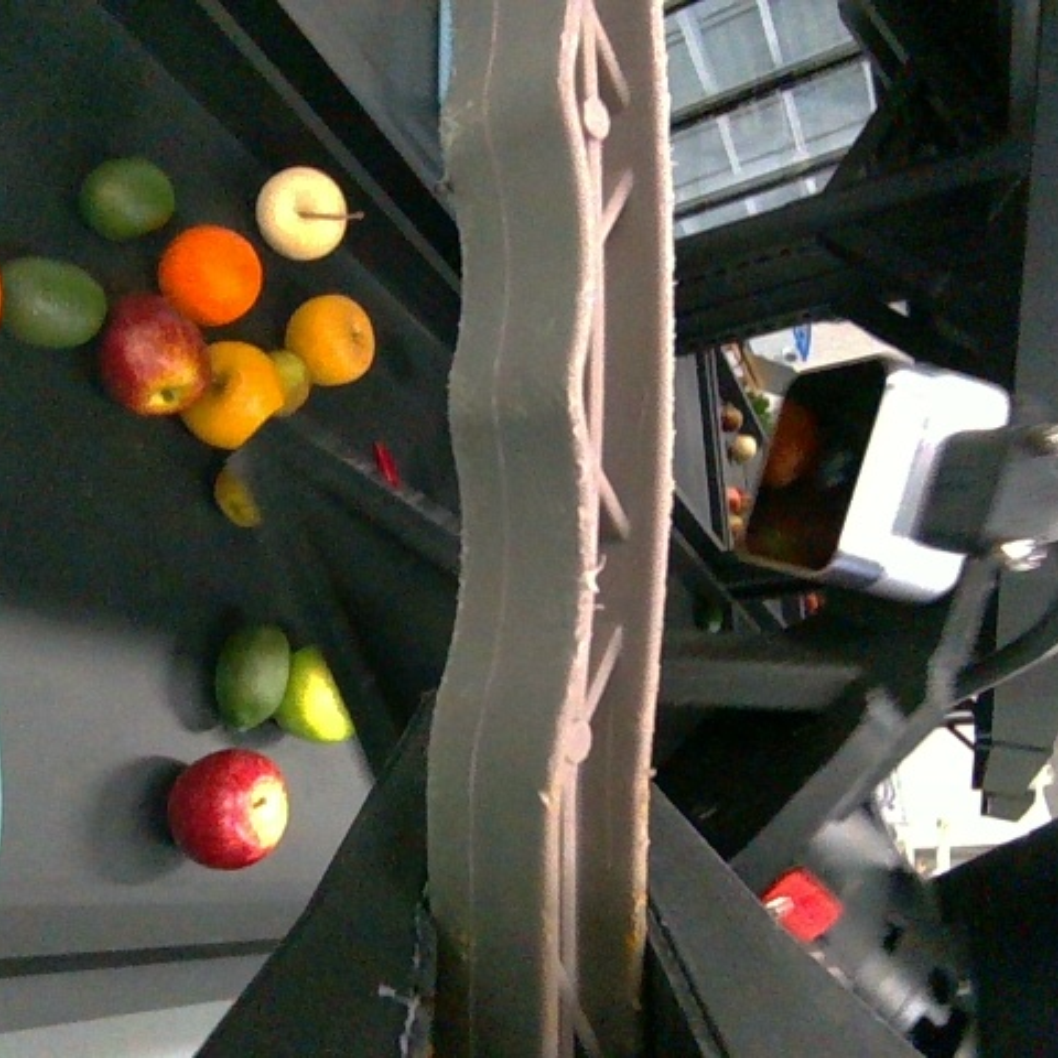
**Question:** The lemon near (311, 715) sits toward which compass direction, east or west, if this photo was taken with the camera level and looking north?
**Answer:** west

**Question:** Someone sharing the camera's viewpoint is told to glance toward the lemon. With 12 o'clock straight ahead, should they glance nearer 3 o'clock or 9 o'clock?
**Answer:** 9 o'clock

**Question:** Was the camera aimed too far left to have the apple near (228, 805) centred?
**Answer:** no

